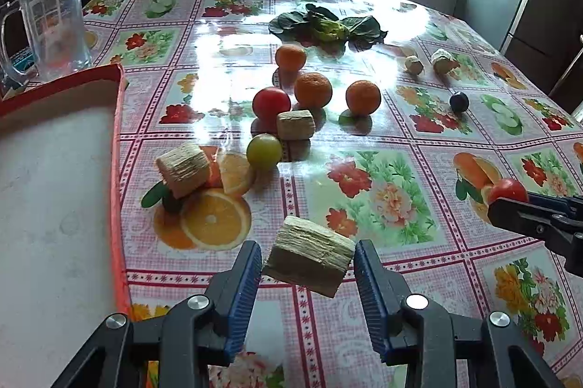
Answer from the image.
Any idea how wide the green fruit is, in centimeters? 2.5 centimetres
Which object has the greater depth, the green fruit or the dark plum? the dark plum
